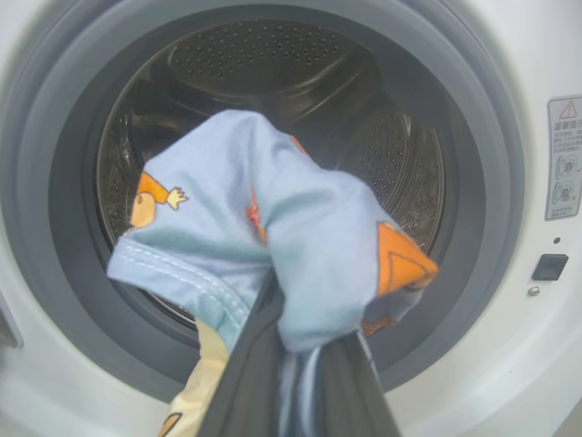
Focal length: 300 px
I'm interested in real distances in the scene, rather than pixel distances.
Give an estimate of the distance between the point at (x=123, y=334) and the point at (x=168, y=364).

45 millimetres.

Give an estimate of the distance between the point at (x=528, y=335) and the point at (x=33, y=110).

359 millimetres.

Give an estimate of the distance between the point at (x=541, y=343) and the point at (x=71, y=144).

362 millimetres.

